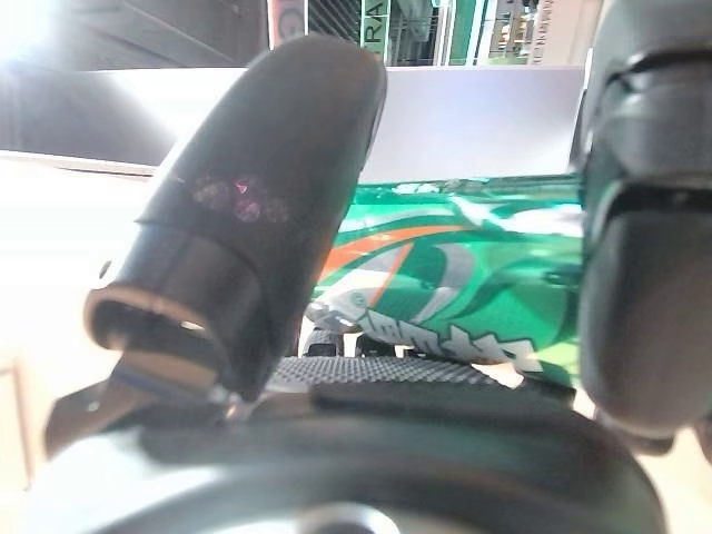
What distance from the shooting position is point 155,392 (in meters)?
0.05

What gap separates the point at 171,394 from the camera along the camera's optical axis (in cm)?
4.7

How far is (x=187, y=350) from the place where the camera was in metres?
0.05

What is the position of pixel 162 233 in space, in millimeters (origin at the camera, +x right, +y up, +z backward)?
(-23, 4, -47)

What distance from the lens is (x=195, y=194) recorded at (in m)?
0.05

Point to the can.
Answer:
(468,278)

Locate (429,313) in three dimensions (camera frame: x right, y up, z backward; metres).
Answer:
(0.029, -0.014, -0.096)

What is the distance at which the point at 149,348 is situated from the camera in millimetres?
47

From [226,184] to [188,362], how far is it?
0.03m

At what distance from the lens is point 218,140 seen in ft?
0.17

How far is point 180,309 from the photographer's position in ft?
0.14

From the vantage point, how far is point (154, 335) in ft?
0.15
